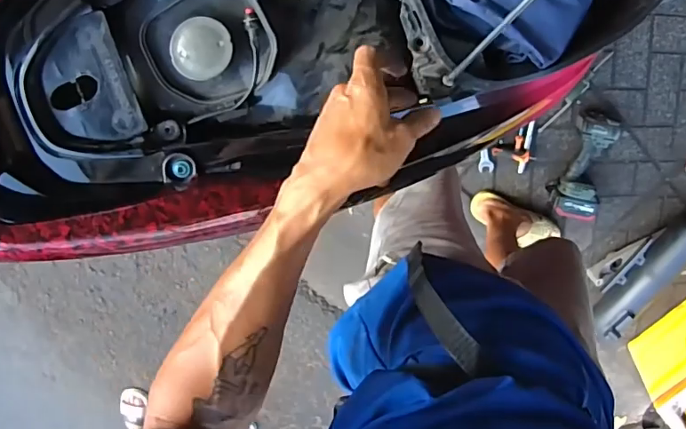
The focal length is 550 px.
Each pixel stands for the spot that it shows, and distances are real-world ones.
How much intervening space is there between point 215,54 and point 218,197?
0.124m

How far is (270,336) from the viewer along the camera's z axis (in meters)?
0.403

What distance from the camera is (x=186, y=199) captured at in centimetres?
45.9

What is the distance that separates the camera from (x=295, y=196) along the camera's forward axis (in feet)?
1.242

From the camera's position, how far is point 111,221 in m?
0.447

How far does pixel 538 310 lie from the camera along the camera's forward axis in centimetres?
51.4

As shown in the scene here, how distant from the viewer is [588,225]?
4.450 feet

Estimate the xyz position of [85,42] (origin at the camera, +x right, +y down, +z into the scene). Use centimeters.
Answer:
(-23.3, -14.6, 43.5)

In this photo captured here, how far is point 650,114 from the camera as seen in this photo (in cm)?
117.8

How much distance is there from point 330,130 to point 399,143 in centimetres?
5.0

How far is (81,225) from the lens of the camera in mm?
443

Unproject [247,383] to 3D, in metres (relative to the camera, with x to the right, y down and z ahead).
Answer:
(-0.073, 0.130, 0.403)

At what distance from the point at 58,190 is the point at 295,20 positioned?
27.6 centimetres

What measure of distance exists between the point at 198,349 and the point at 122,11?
11.89 inches

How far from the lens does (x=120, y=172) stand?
474 mm

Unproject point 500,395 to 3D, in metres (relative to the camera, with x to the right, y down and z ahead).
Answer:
(0.118, 0.142, 0.394)
